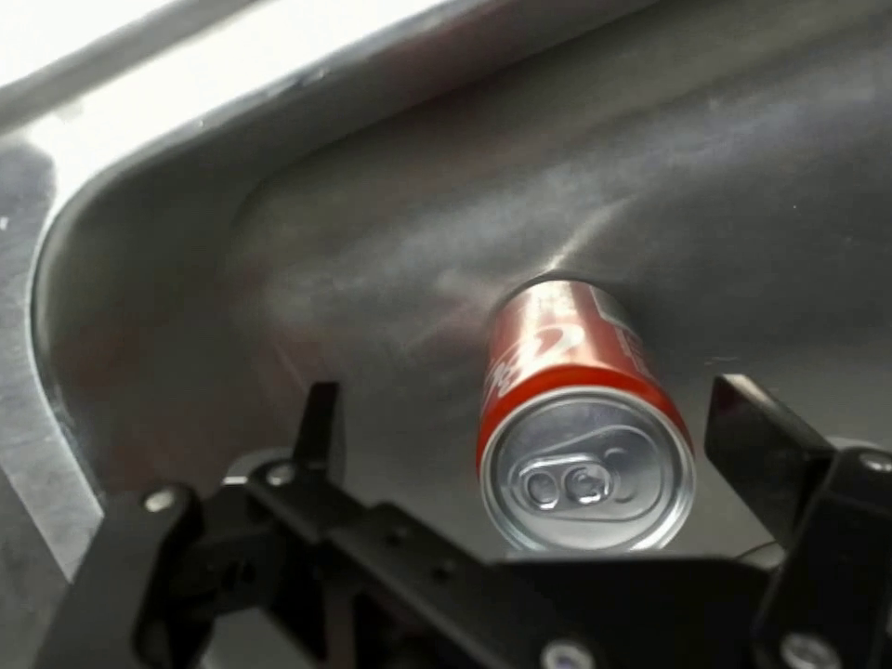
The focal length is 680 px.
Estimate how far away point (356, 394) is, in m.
0.290
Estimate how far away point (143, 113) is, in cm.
14.5
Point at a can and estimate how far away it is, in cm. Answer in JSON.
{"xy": [583, 456], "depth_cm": 17.4}
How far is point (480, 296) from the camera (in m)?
0.270
